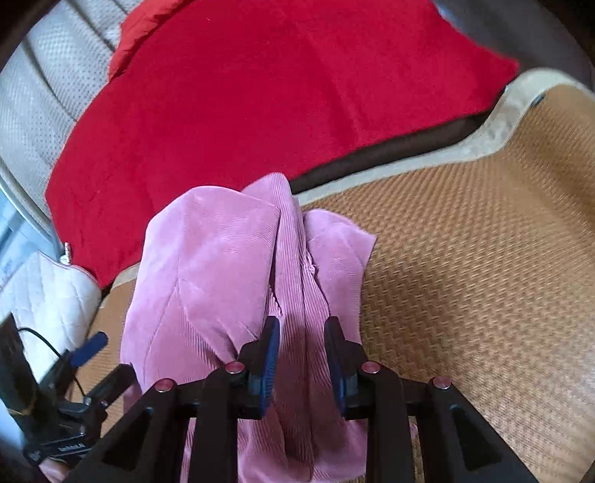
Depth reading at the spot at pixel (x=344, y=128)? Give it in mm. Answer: 312 millimetres.
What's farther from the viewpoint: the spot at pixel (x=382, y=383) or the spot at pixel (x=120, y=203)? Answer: The spot at pixel (x=120, y=203).
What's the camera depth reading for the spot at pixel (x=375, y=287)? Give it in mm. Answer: 190 millimetres.
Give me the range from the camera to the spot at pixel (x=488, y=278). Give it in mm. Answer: 143 millimetres.
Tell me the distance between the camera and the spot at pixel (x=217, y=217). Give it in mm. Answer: 170 millimetres.
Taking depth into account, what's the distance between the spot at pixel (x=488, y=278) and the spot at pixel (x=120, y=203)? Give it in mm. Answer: 666 millimetres.
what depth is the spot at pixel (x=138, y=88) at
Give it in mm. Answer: 357 millimetres.
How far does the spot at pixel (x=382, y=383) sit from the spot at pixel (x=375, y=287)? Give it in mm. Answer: 132 millimetres.
